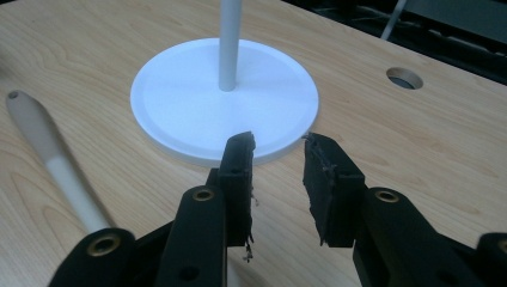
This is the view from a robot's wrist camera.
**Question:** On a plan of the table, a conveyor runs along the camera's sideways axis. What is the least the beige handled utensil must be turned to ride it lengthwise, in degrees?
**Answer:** 44 degrees

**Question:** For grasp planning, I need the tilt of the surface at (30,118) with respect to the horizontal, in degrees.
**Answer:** 9 degrees

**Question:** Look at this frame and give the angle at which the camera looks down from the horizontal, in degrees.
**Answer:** 50 degrees

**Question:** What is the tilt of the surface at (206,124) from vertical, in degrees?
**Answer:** 89 degrees

